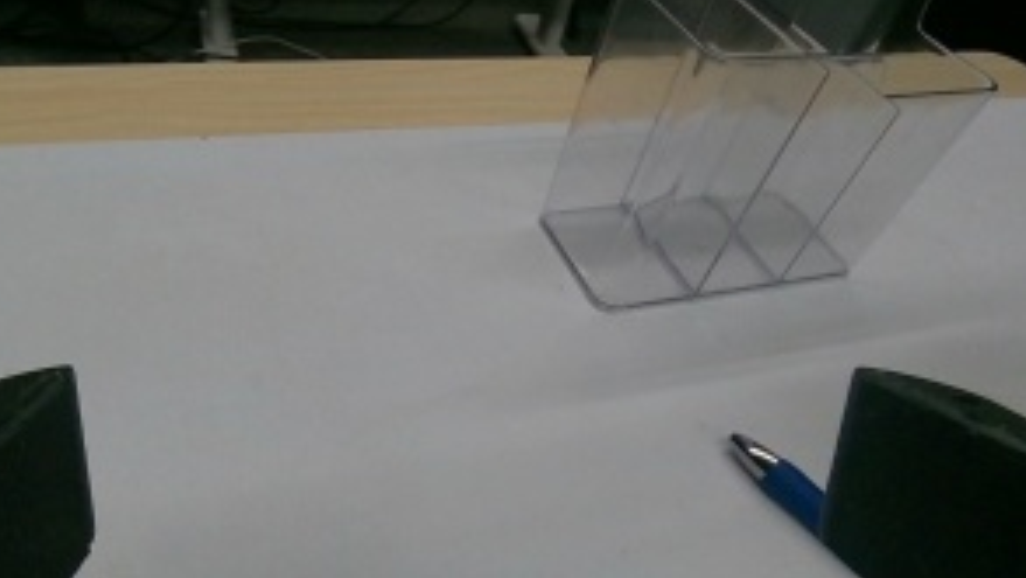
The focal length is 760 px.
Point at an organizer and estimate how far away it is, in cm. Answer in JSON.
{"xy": [775, 110], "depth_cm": 23.0}
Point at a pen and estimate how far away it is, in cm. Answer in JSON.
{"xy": [789, 488], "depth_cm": 23.6}
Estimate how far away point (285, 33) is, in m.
1.675
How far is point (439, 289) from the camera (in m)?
0.285
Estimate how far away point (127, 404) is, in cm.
23.4
